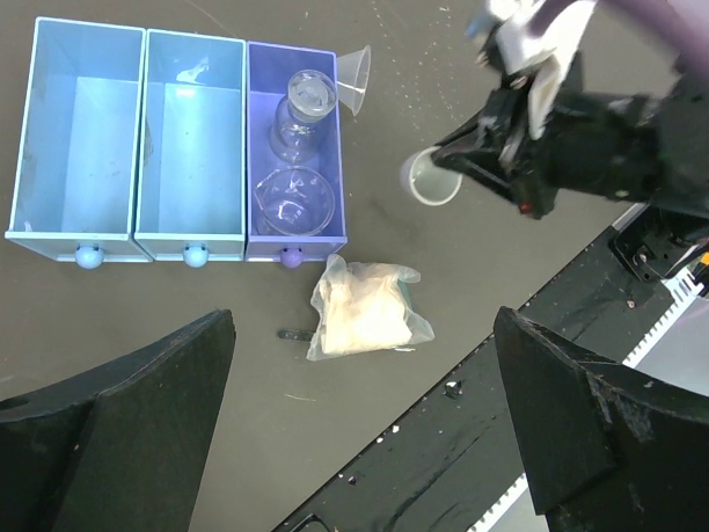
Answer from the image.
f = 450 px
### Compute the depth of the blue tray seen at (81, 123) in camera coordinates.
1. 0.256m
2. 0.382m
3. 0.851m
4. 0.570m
2

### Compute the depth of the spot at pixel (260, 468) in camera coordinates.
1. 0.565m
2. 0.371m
2

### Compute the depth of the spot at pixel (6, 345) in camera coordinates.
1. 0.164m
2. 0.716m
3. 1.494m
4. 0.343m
4

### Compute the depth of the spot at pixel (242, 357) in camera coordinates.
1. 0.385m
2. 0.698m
1

